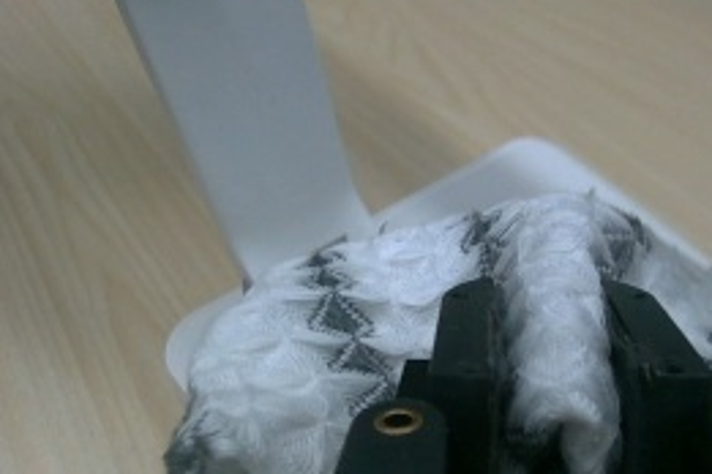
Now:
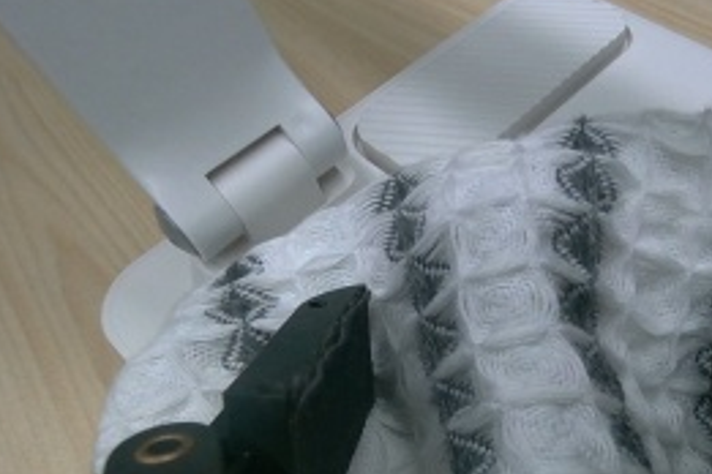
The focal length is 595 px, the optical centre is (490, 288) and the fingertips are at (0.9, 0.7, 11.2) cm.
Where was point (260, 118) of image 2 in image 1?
[333, 227]
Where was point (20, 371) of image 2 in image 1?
[70, 388]
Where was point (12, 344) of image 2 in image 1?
[62, 360]
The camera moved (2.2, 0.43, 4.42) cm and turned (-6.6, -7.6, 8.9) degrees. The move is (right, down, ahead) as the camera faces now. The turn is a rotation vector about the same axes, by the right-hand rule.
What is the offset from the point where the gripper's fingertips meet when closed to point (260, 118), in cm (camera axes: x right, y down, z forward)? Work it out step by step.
In image 1: (333, 227)
Lens distortion: small
Corrected for the turn = (333, 227) rotated by (6.6, 7.6, -8.9) degrees = (400, 178)
Parallax in x = 400 - 260 = 140 px
Pixels from centre = 400 - 490 = -90 px
Depth = (focal length × move right - pixels from centre × move ahead) / parallax = (595 × 2.2 - (-90) × 4.42) / 140 = (1309 - (-397.8)) / 140 = 1706.8 / 140 = 12.2 cm
Right of the camera = (x - centre x) × depth / focal length = (260 - 490) × 12.2 / 595 = -4.7 cm
Down from the camera = (y - centre y) × depth / focal length = (118 - 288) × 12.2 / 595 = -3.5 cm
Offset = (right, down, depth) - fingertips = (-4.7, -3.5, 12.2) - (0.9, 0.7, 11.2) = (-5.6, -4.2, 1.0) cm
Is that point where the fingertips would close? no
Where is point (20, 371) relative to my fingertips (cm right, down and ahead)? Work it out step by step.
In image 1: (70, 388)
Lens distortion: small
Corrected for the turn = (70, 388) rotated by (6.6, 7.6, -8.9) degrees = (197, 366)
Parallax in x = 197 - 20 = 177 px
Pixels from centre = 197 - 490 = -293 px
Depth = (focal length × move right - pixels from centre × move ahead) / parallax = (595 × 2.2 - (-293) × 4.42) / 177 = (1309 - (-1295.06)) / 177 = 2604.06 / 177 = 14.7 cm
Right of the camera = (x - centre x) × depth / focal length = (20 - 490) × 14.7 / 595 = -11.6 cm
Down from the camera = (y - centre y) × depth / focal length = (371 - 288) × 14.7 / 595 = 2.1 cm
Offset = (right, down, depth) - fingertips = (-11.6, 2.1, 14.7) - (0.9, 0.7, 11.2) = (-12.5, 1.4, 3.5) cm
Is that point where the fingertips would close? no
